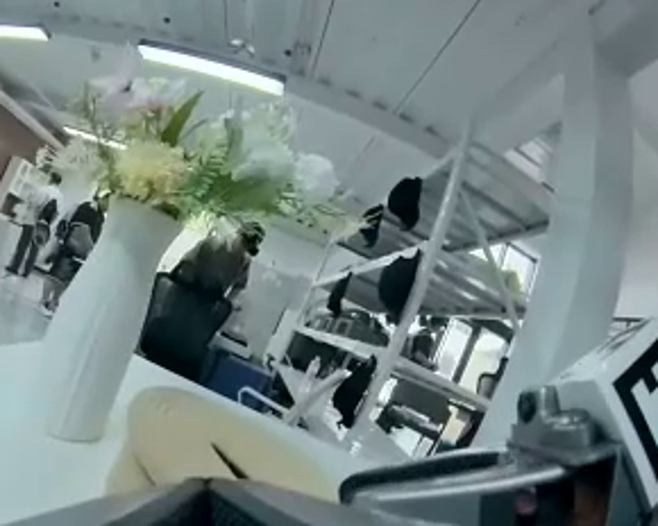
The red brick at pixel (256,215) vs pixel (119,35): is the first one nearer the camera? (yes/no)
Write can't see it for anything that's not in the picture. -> can't see it
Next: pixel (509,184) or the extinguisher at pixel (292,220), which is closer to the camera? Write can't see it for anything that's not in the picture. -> can't see it
For this image, determine the depth of the box at pixel (150,445). Measure in metres. Roughly is fine. Write can't see it for anything that's not in the picture. -> Approx. 0.2 m.
